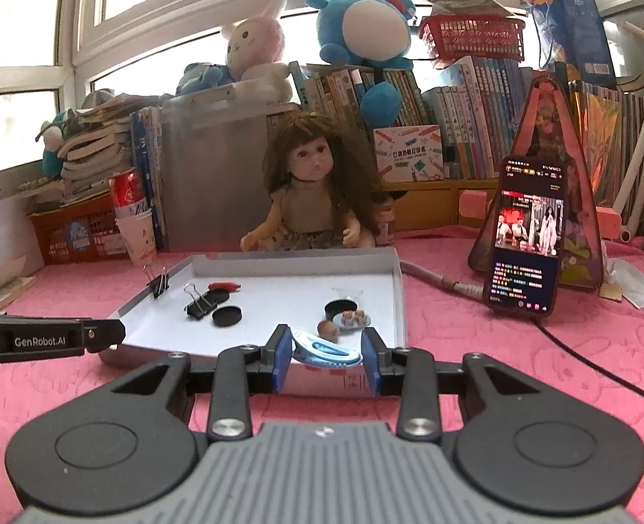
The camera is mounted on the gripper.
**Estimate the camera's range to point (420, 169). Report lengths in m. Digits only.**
0.535

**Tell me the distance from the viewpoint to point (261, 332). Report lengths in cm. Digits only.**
32.7

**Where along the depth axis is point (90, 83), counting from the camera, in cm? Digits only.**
72.6

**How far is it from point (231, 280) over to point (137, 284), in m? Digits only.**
0.179

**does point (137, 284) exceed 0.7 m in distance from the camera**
No

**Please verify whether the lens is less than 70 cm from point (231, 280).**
Yes

